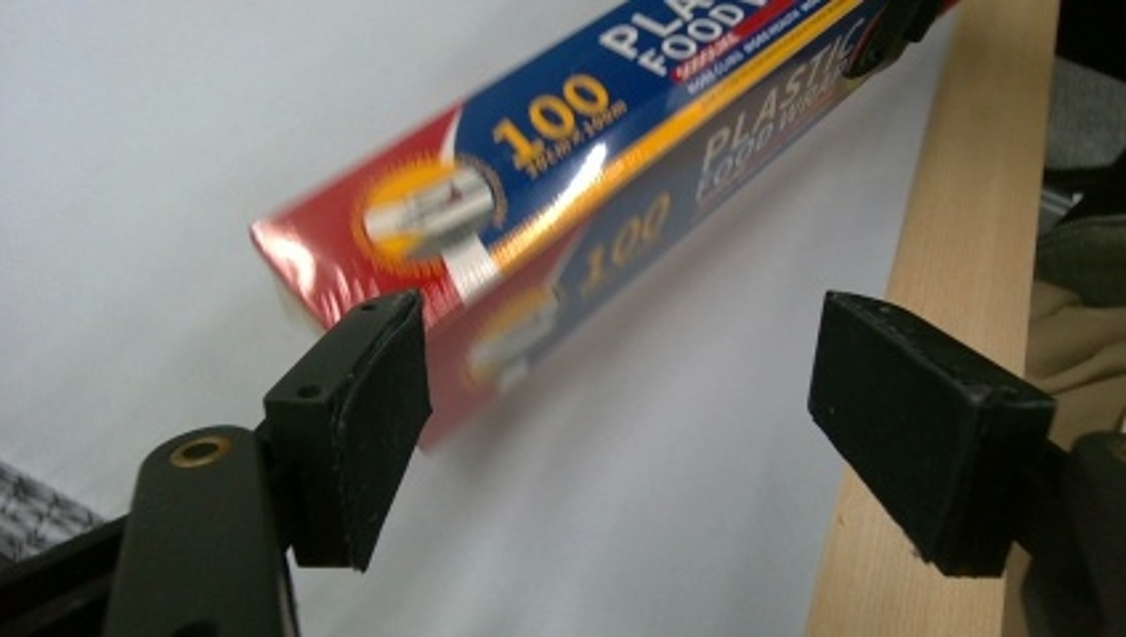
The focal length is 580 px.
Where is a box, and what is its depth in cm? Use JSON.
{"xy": [513, 211], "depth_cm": 14.2}
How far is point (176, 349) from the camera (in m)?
0.20
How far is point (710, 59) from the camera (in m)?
0.17
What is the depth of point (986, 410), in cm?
6.7
